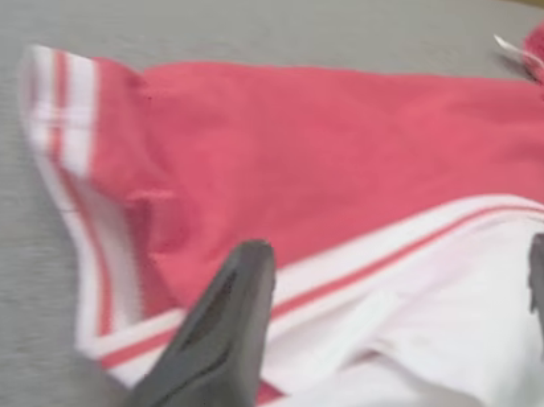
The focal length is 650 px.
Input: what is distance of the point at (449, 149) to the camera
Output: 10.0 inches.
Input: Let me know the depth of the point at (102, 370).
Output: 7.0 inches.
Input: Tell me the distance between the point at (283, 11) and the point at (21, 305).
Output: 9.2 inches.
